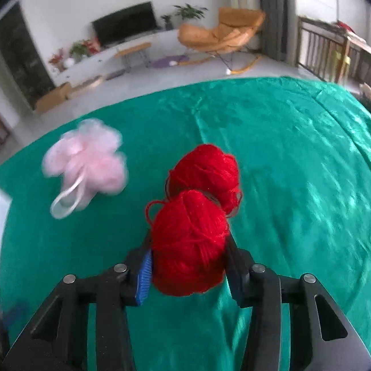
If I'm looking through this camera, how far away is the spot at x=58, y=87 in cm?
182.6 cm.
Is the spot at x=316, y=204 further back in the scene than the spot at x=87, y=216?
No.
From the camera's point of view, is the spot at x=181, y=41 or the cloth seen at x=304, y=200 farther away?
The spot at x=181, y=41.
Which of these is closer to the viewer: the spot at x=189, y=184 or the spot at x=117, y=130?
The spot at x=189, y=184.
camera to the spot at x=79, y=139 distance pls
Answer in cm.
16.2 cm.
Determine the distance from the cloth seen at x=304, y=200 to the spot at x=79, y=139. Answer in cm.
24.9 cm.
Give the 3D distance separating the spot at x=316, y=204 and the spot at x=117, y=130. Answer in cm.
29.9 cm.
